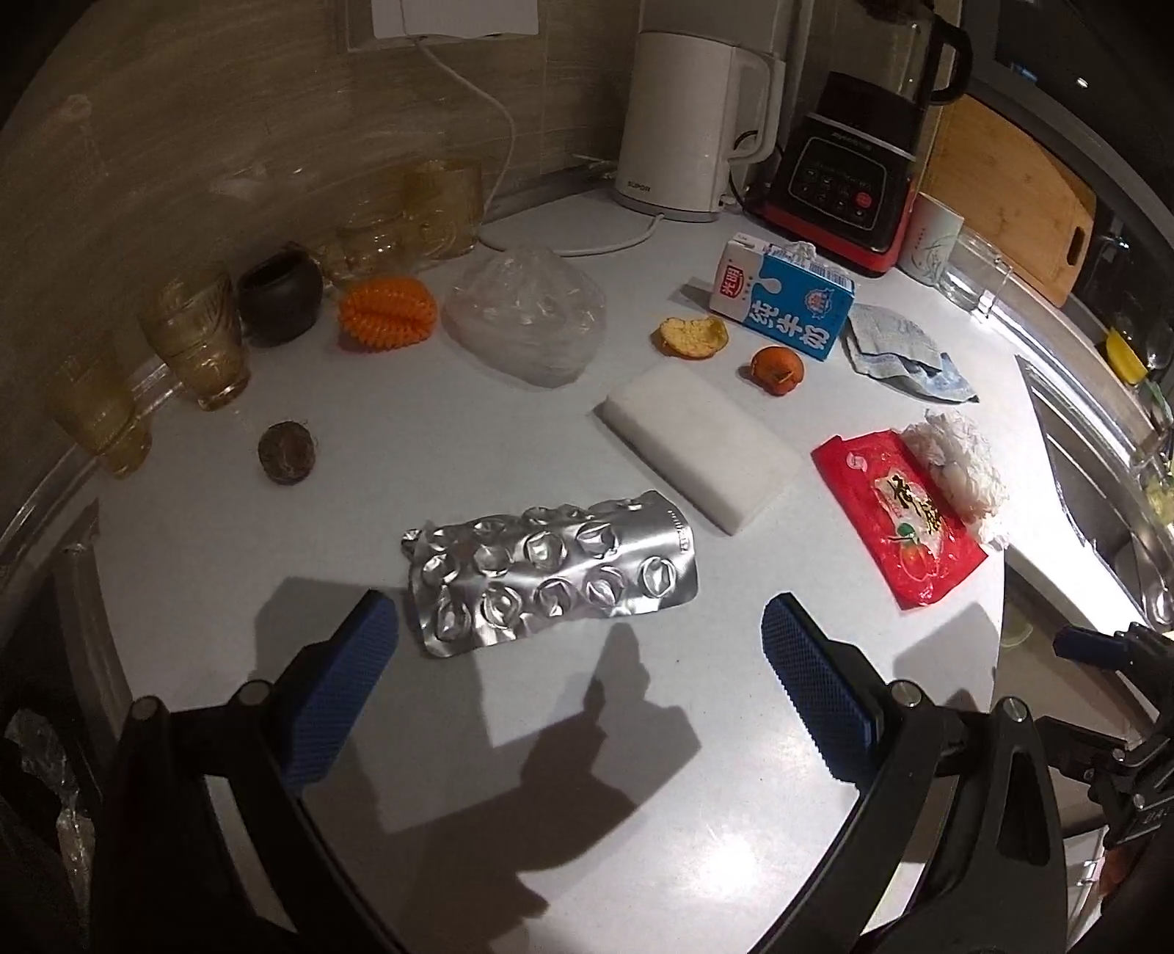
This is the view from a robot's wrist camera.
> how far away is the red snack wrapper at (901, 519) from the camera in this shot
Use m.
~0.214 m
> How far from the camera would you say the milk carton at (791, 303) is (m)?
~0.296 m
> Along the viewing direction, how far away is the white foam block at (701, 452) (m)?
~0.218 m
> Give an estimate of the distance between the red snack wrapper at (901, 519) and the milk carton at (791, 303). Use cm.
~17.9 cm
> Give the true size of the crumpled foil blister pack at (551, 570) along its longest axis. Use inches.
~4.7 in
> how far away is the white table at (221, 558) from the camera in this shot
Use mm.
~180 mm
